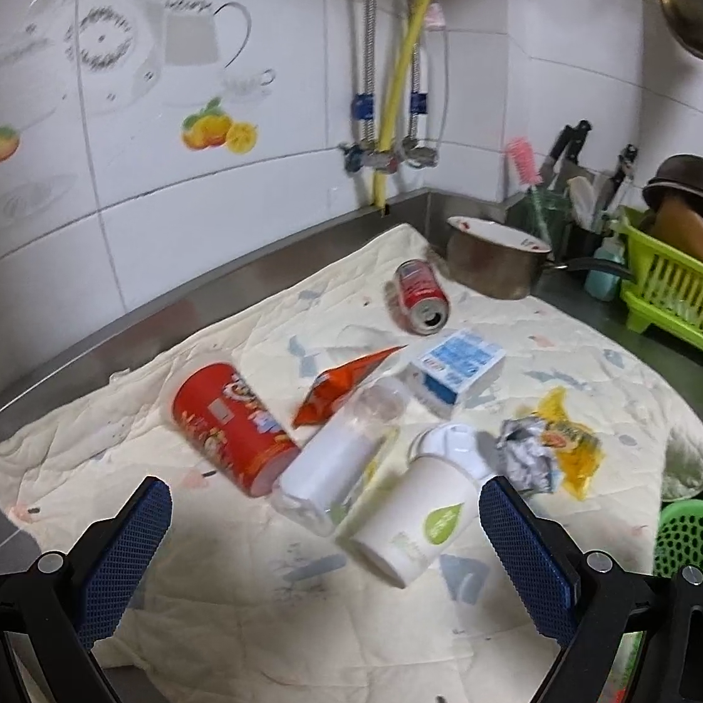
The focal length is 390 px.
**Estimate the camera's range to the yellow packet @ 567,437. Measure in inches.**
11.3

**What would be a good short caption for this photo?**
Assorted litter on a kitchen counter

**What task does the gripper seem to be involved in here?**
Probably picking up discarded items

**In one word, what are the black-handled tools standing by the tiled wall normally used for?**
Cutting

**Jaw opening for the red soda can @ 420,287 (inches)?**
2.4

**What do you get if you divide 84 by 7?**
Dividing 84 by 7 gives 12.

